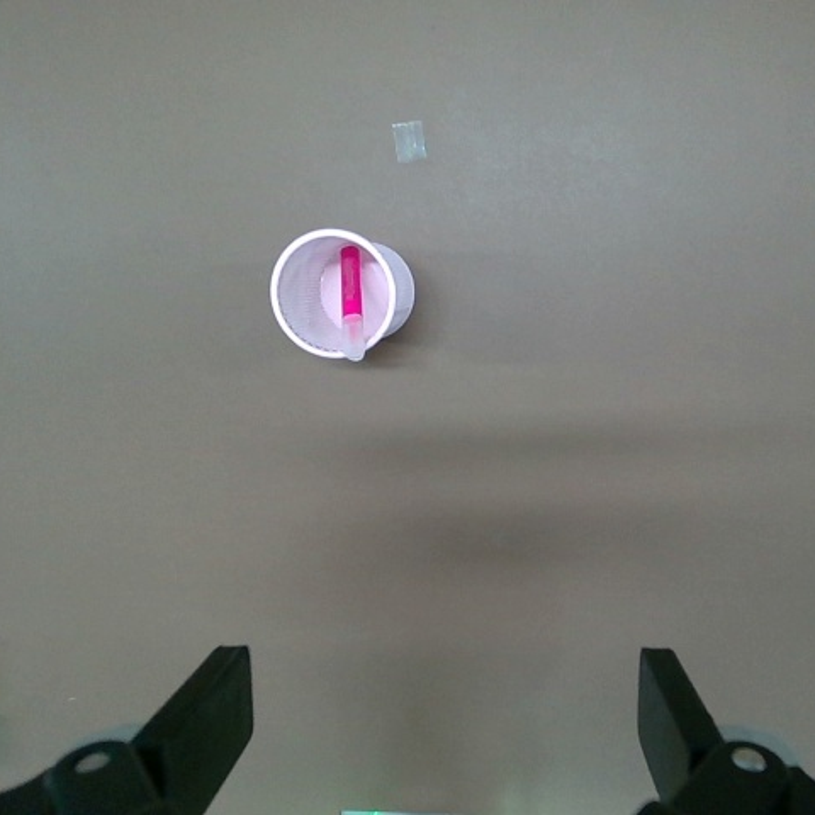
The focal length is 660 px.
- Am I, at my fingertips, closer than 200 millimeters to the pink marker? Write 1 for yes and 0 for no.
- 0
